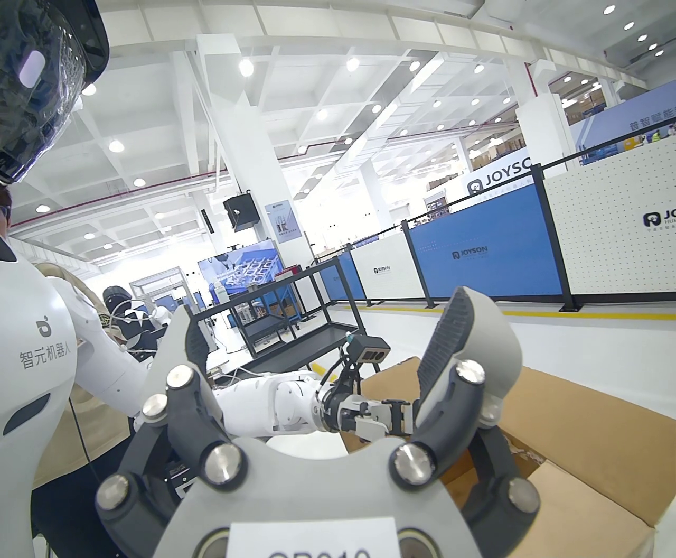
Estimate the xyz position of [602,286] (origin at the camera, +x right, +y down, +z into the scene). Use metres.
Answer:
(1.955, 0.034, 1.723)

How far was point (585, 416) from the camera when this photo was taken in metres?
0.32

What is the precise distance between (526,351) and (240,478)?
2.20 m

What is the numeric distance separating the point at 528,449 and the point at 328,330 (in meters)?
1.04

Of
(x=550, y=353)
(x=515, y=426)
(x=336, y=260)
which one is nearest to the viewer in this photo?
(x=515, y=426)

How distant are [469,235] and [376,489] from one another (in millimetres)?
2693

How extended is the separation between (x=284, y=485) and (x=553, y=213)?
245.5cm

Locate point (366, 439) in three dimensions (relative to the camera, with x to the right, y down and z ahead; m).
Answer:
(0.050, 0.222, 0.360)

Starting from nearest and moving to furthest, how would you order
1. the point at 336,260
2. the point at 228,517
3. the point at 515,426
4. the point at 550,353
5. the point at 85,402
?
the point at 228,517 < the point at 515,426 < the point at 85,402 < the point at 336,260 < the point at 550,353

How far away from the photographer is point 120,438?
73.5 cm

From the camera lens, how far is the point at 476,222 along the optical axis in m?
2.29

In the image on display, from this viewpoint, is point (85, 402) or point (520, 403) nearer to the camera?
point (520, 403)

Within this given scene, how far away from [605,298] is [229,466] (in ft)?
8.65

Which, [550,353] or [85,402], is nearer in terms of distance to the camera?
[85,402]

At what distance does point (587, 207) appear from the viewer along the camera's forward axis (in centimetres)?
161.9

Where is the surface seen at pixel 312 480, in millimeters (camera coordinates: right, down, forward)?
(-5, 51, 66)

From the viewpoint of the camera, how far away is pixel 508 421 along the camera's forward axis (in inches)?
15.37

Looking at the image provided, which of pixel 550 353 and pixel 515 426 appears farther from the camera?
pixel 550 353

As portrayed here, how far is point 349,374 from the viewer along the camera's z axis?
411mm

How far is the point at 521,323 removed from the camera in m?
2.07

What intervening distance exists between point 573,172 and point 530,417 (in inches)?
80.67

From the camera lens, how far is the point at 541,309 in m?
2.11

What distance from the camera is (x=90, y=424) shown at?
0.67 m
